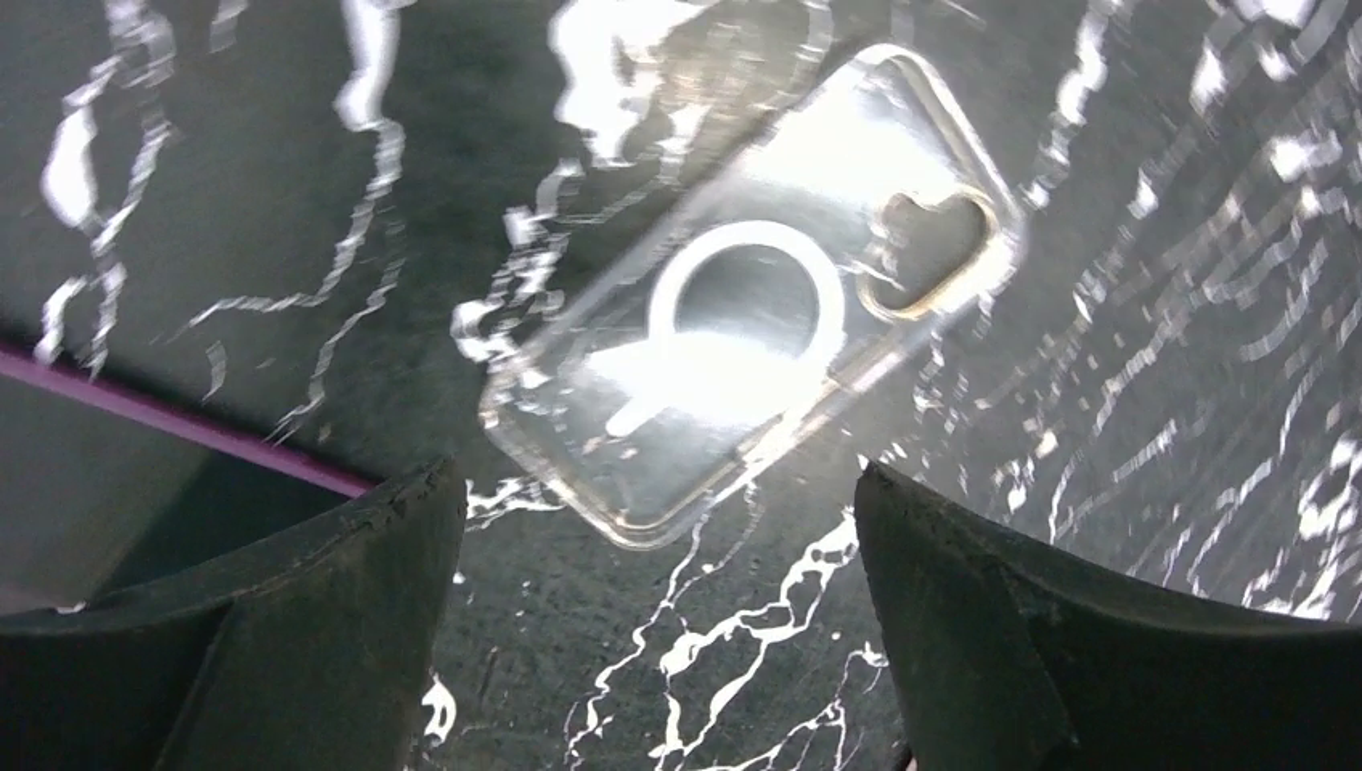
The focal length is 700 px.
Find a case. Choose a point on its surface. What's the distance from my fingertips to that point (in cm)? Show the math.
Where the fingertips would meet: pixel (657, 475), depth ≈ 14.9 cm
Case: pixel (739, 328), depth ≈ 20.3 cm
Ahead = object depth - fingertip depth = 20.3 - 14.9 = 5.4 cm
Right of the fingertips ≈ 2.3 cm
Down from the fingertips ≈ -3.6 cm
Straight-line distance = sqrt(ahead^2 + right^2 + down^2) = sqrt(5.4^2 + 2.3^2 + (-3.6)^2) = 6.9 cm
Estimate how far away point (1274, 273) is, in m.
0.22
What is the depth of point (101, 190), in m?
0.17
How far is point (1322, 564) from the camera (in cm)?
27.9
